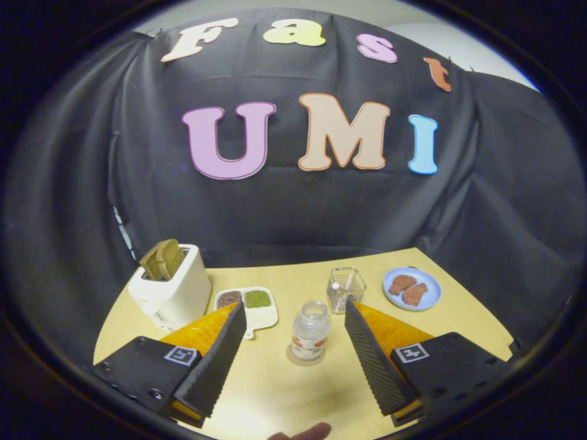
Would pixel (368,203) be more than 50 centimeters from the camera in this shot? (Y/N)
Y.
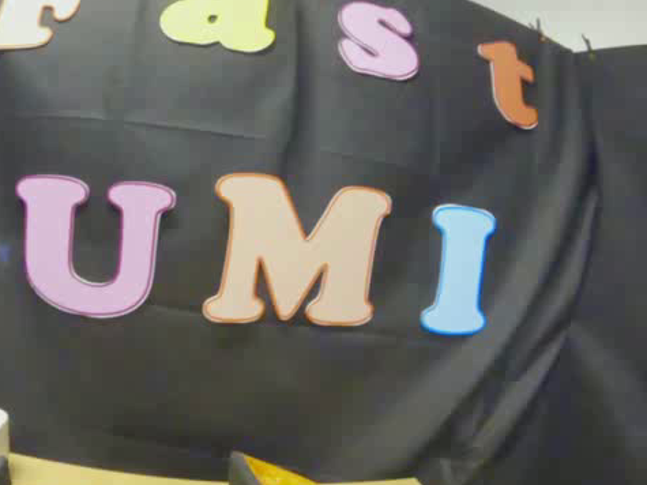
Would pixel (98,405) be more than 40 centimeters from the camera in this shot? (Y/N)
Y.
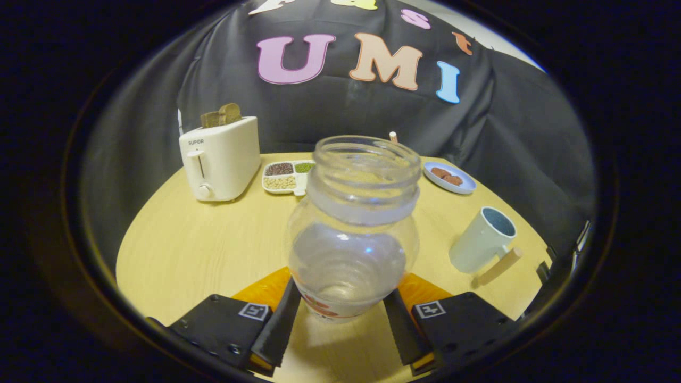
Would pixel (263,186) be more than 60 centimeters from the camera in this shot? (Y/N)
N.
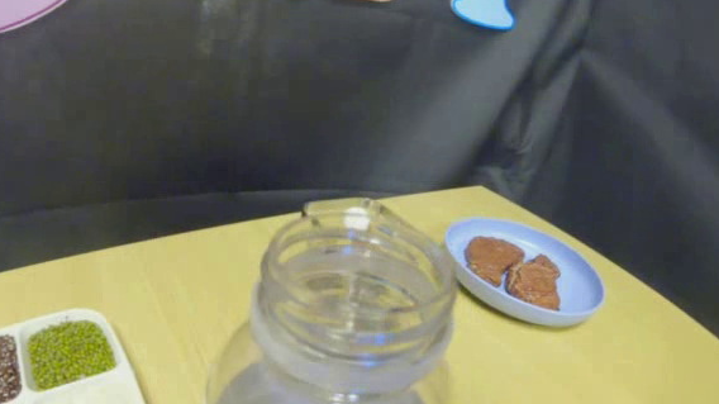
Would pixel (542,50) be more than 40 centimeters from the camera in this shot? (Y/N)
Y.
